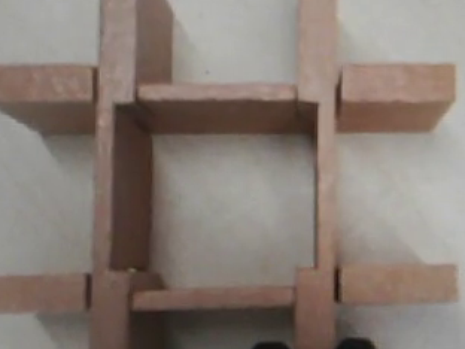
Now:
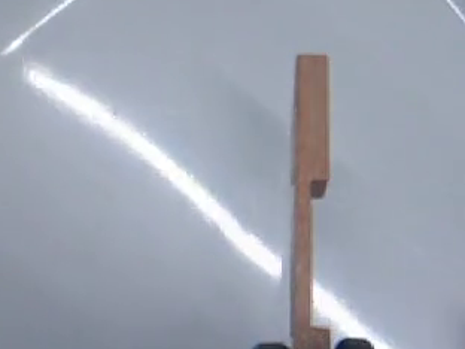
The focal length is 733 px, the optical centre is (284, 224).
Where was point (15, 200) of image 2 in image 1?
out of view
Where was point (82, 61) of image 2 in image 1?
out of view
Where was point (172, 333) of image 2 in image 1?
out of view
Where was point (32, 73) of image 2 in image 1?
out of view
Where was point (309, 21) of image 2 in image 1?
out of view
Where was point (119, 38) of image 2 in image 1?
out of view
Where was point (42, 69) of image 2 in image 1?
out of view
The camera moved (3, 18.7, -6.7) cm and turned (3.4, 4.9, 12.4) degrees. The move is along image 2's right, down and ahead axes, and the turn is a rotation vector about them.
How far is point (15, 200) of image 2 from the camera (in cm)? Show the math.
Same point in image 1: out of view, so can't triangulate
Depth ≈ 17.8 cm
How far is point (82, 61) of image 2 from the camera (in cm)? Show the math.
Same point in image 1: out of view, so can't triangulate
Depth ≈ 18.4 cm
